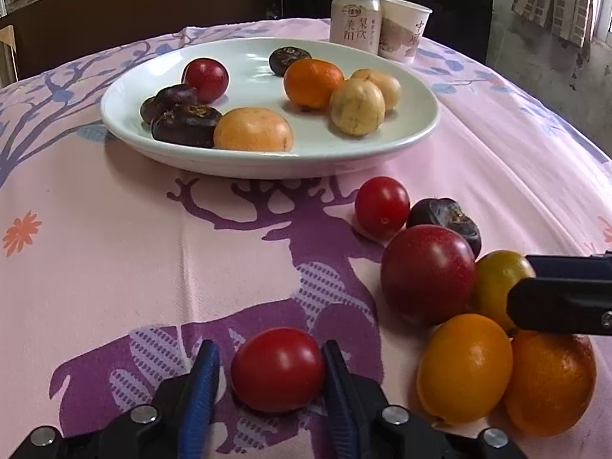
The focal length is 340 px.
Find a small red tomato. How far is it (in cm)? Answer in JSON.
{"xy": [278, 369], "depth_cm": 10.2}
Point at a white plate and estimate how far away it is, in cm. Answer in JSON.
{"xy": [274, 161], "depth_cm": 15.3}
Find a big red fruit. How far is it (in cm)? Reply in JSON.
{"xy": [429, 273], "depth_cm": 11.6}
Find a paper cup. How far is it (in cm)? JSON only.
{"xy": [404, 27], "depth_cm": 32.9}
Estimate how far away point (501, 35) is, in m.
1.013
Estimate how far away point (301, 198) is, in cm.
18.7
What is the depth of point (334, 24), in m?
0.343
